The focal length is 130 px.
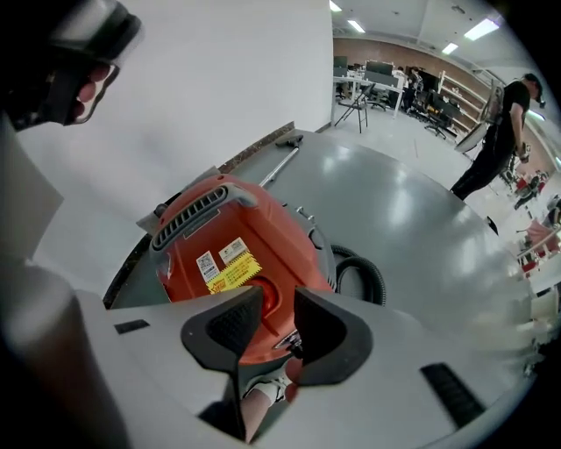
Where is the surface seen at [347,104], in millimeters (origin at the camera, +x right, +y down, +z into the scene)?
(974, -1736, 1479)

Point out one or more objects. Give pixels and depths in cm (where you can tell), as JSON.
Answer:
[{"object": "yellow label", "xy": [232, 271], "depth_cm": 14.2}, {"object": "round red button", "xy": [267, 294]}]

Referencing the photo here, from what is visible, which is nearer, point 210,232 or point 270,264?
point 270,264

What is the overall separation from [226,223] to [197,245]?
0.166ft

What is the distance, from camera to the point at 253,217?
17.4cm

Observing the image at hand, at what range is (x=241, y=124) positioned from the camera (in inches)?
32.39

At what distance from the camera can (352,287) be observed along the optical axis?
444mm

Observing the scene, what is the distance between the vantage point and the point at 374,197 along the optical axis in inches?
26.10

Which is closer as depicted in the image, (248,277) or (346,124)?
(248,277)

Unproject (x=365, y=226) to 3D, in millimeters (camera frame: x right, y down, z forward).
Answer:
(409, 28, 585)

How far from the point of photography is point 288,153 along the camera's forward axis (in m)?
0.99

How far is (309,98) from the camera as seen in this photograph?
118.4 cm

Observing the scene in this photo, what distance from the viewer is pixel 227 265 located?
146mm

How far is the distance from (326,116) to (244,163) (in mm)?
1621

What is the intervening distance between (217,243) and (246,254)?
44 mm

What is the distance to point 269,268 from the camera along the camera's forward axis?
143mm

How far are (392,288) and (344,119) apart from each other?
289.7cm

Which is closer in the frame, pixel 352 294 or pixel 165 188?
pixel 352 294
